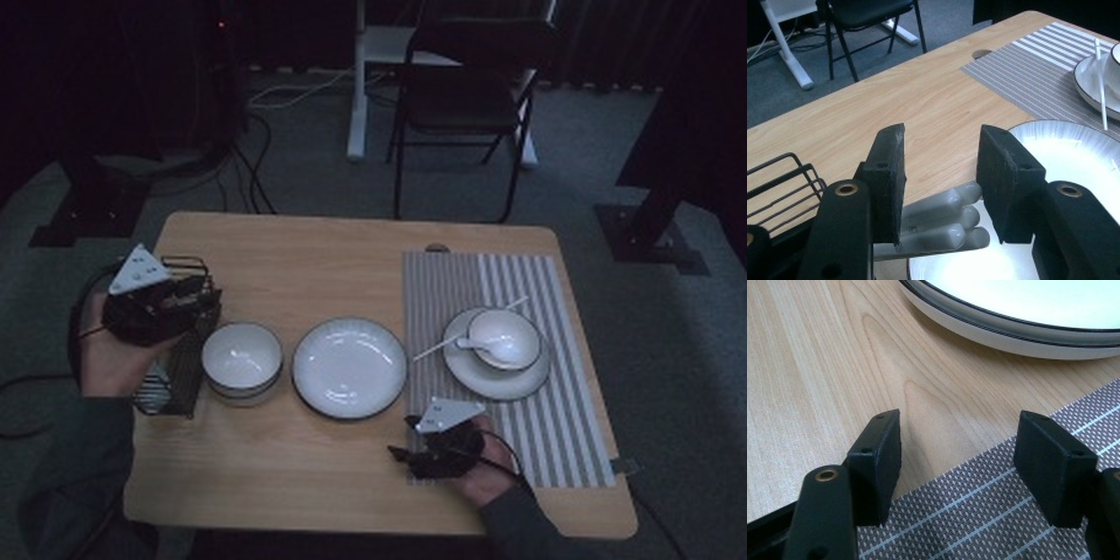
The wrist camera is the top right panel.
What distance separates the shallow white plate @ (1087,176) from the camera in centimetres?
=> Around 33.7 centimetres.
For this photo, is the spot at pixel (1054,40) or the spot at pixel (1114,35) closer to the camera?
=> The spot at pixel (1054,40).
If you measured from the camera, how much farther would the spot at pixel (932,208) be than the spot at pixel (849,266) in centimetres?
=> Around 5.1 centimetres.
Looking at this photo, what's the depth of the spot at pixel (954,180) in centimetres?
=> Around 34.7 centimetres.
